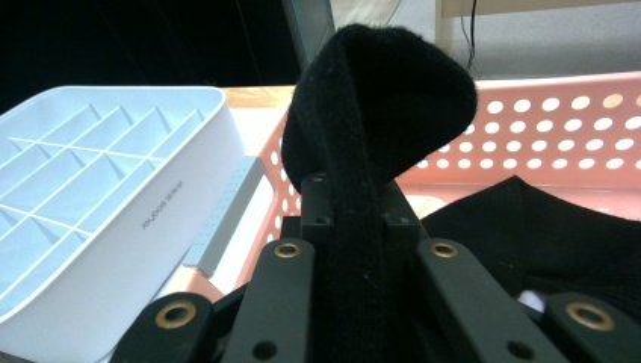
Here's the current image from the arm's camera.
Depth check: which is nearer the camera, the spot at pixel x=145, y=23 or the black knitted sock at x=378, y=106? The black knitted sock at x=378, y=106 is the nearer one.
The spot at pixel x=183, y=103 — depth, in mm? Maybe 339 mm.
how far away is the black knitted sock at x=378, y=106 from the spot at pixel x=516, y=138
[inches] Looks like 6.8 in.
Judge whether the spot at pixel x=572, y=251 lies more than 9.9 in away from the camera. nope
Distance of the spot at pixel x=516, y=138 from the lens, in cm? Approximately 21.7 cm.
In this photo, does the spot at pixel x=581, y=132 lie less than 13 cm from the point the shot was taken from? nope
